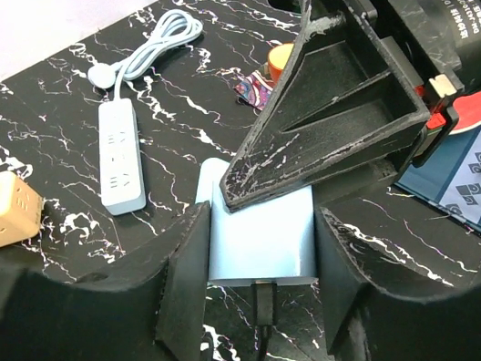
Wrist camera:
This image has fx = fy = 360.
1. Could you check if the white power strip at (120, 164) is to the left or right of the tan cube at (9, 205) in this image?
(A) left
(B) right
B
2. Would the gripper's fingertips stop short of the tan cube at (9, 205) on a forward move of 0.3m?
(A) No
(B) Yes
A
